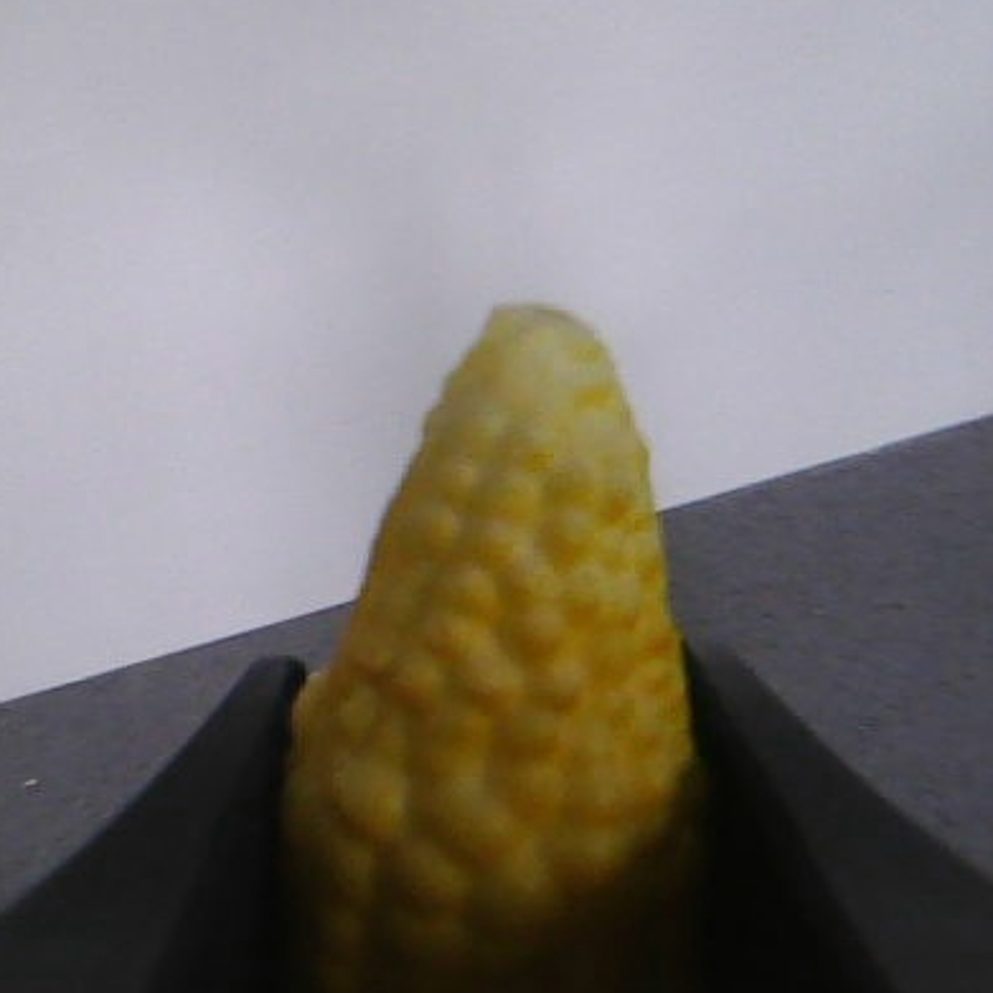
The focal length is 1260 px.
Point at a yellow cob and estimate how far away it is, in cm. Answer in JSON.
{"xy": [493, 770], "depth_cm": 9.1}
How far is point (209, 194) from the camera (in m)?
0.452
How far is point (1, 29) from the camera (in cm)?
39.6
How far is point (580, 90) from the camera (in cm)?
45.4
